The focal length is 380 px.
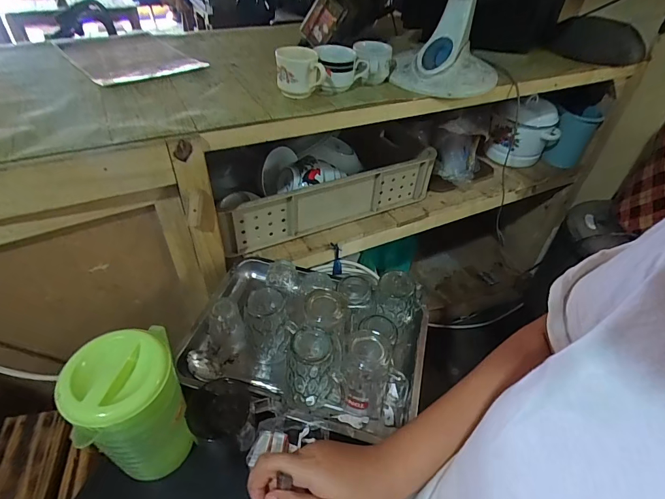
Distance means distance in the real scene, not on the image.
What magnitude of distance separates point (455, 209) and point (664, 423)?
97.0cm

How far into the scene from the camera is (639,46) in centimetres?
120.8

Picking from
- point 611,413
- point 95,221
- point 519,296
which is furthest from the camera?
point 519,296

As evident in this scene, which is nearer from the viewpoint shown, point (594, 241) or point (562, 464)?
point (562, 464)

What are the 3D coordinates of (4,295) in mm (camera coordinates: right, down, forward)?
(-550, 77, 643)

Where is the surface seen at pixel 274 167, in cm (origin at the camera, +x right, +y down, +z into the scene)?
(-14.8, -20.8, 97.4)

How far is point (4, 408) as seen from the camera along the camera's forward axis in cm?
78.2

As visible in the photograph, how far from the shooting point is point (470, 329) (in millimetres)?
1426

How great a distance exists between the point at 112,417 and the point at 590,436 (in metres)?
0.407

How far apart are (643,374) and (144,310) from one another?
2.718ft

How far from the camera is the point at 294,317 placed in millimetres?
743

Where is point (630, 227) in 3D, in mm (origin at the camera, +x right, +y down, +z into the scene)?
(759, -56, 979)

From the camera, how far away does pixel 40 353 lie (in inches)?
28.89

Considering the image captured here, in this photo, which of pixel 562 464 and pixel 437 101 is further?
pixel 437 101

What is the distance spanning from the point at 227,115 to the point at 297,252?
35.3 cm

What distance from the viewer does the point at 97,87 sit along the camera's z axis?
2.272 feet

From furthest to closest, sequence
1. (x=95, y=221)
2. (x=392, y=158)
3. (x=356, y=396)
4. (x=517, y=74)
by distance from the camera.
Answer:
(x=392, y=158)
(x=517, y=74)
(x=95, y=221)
(x=356, y=396)

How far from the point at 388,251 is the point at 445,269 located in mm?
275

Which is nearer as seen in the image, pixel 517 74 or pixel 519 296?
pixel 517 74

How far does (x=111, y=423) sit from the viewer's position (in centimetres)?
38.4

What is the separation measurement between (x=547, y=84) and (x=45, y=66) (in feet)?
3.619

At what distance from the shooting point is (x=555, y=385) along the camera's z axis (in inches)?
7.80

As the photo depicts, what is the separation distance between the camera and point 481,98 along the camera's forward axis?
85.6 cm
